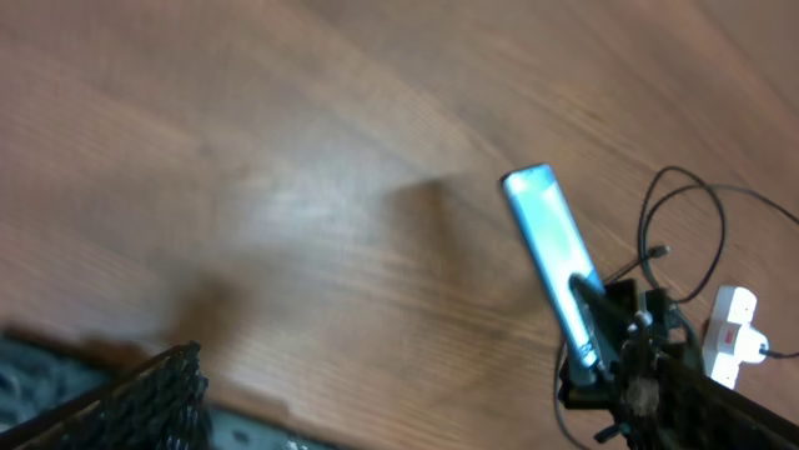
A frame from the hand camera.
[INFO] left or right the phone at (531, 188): right
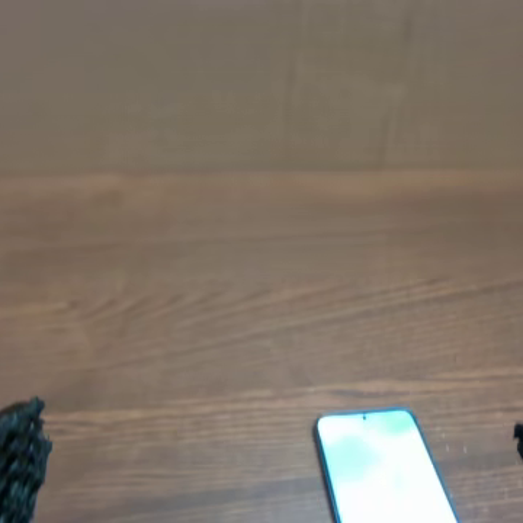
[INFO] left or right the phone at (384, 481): right
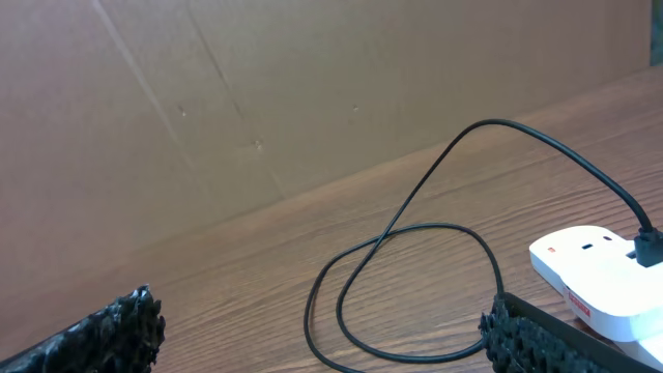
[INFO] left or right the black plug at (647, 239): right
